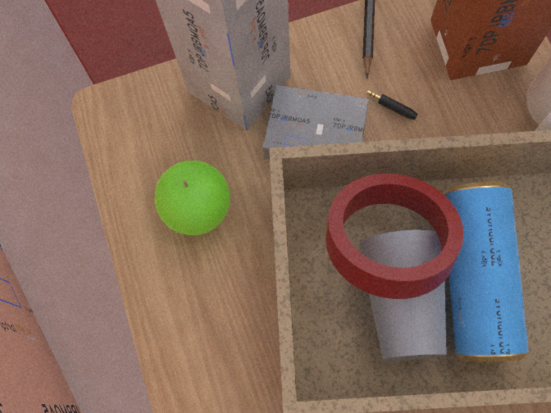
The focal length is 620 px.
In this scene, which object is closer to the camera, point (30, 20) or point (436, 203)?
point (436, 203)

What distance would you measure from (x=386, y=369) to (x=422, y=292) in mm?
98

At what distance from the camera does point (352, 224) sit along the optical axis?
0.539m

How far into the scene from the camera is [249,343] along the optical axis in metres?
0.514

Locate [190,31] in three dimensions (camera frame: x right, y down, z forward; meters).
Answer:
(-0.063, -0.131, 0.464)

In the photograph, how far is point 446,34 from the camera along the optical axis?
1.860 ft

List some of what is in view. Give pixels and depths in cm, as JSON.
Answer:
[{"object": "cup", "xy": [413, 315], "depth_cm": 45.3}, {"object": "can", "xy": [487, 276], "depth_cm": 45.9}]

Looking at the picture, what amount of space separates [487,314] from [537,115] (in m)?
0.207

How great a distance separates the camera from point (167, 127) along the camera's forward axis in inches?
22.78

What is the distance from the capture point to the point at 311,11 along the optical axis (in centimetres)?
61.2

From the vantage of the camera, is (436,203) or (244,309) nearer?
(436,203)

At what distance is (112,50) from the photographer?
0.607 meters

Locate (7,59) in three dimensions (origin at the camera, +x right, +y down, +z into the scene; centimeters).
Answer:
(-61.6, -33.9, 143.6)

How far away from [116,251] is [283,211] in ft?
0.544

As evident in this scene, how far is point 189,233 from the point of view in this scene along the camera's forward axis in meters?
0.514

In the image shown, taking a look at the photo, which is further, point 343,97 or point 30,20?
point 30,20

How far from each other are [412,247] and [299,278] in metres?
0.107

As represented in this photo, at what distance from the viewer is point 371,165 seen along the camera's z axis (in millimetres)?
507
